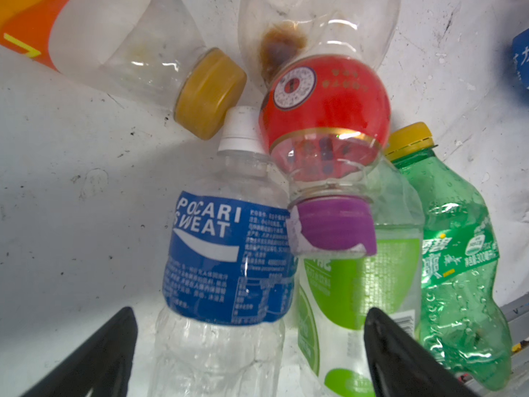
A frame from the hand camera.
[INFO] side offset from the gripper to the green bottle @ (x=464, y=332): Right by 13.0 centimetres.
[INFO] remaining end effector advance to the green bottle @ (x=464, y=332): 3.1 centimetres.
